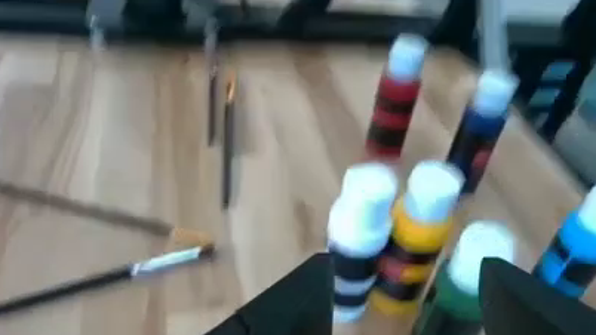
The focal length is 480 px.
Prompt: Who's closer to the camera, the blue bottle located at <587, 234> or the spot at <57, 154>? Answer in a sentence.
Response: Of the blue bottle located at <587, 234> and the spot at <57, 154>, the shallower in depth is the blue bottle located at <587, 234>.

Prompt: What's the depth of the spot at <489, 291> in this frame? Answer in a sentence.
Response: From where the picture was taken, the spot at <489, 291> is about 9.1 cm away.

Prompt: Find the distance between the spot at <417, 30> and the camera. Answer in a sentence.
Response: The range from the camera to the spot at <417, 30> is 61.0 cm.

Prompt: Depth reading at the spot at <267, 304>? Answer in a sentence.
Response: By my estimate, the spot at <267, 304> is 7.9 cm from the camera.

